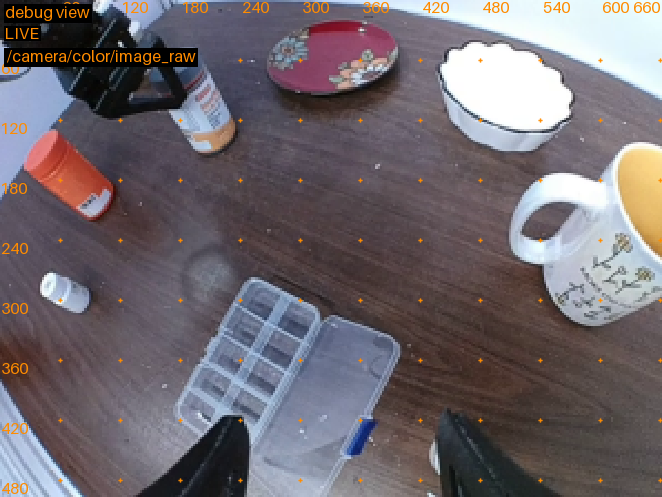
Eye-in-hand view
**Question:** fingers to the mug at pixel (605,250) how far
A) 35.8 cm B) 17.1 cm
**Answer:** B

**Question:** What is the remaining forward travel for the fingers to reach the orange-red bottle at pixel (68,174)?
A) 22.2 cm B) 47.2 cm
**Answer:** A

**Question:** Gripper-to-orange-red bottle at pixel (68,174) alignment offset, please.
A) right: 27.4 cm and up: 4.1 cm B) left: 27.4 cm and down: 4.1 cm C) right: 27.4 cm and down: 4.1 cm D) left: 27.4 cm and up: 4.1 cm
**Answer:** D

